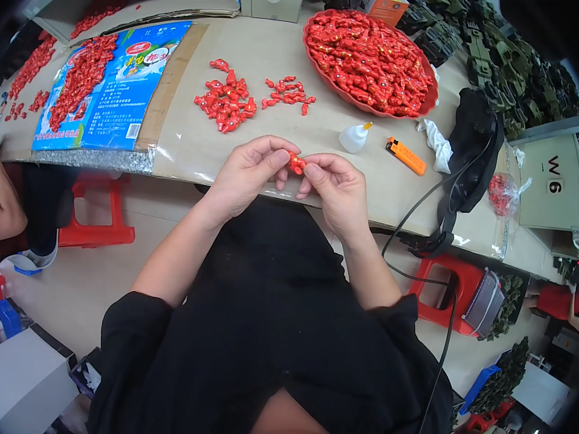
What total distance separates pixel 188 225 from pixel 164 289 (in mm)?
99

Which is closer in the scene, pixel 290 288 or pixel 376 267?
pixel 290 288

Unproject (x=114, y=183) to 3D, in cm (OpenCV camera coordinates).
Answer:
(-90.1, -20.1, 88.2)

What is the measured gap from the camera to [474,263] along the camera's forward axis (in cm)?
84.7

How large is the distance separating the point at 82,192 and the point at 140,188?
1.911 ft

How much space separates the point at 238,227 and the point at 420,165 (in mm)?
357

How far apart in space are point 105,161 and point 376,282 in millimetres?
481

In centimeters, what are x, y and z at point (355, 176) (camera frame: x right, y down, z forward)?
(7.8, -4.8, 25.2)

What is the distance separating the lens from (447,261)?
91.1 cm

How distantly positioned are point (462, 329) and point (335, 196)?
980 millimetres

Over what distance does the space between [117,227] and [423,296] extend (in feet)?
5.44

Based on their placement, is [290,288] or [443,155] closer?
[290,288]

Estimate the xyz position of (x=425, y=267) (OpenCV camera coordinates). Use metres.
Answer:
(0.711, 0.246, 0.977)

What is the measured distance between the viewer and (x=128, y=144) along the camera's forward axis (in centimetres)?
26.9

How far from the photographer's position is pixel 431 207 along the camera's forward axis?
1.065 feet

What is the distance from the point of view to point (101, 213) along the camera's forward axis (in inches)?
38.81

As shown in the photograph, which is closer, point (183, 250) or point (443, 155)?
point (183, 250)

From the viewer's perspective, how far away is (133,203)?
96.3cm

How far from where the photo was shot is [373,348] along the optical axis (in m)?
0.19

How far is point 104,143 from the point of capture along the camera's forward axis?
10.41 inches

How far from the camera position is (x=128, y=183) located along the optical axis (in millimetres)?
919
